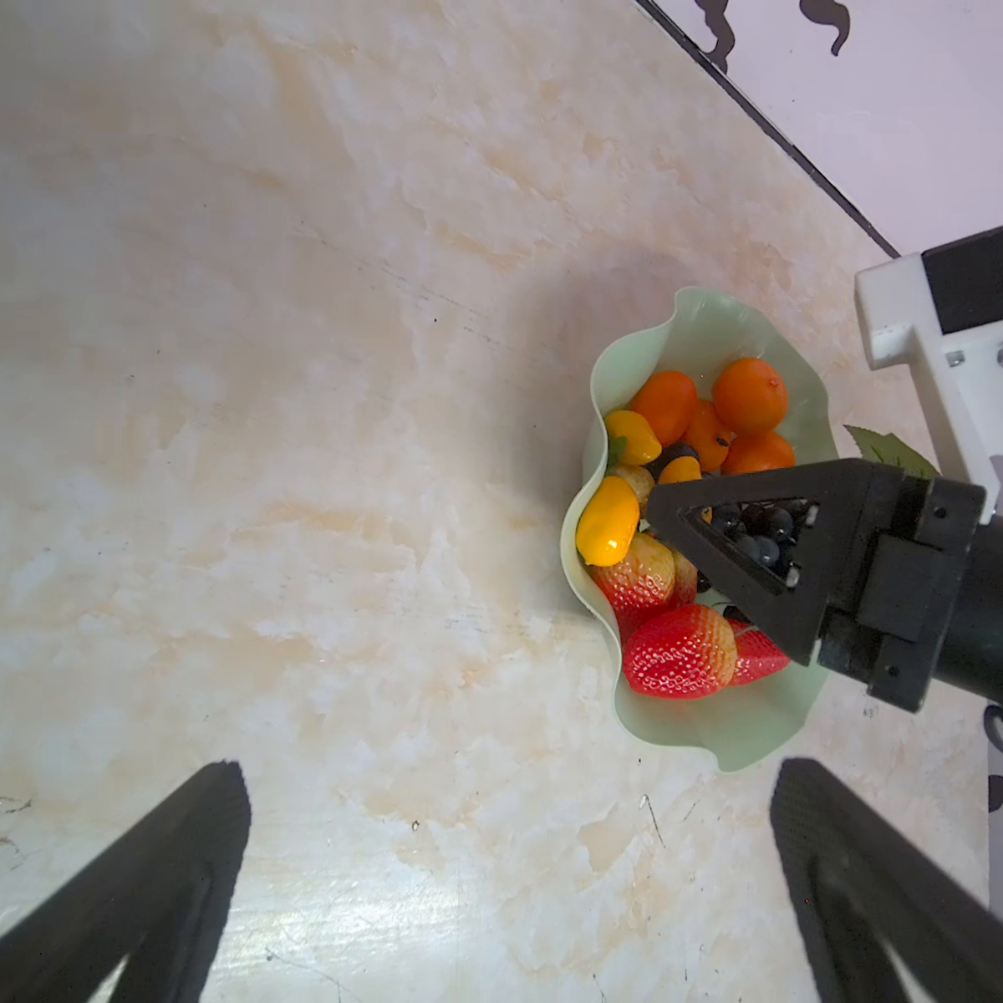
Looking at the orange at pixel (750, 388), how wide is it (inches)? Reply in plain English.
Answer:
Approximately 1.5 in.
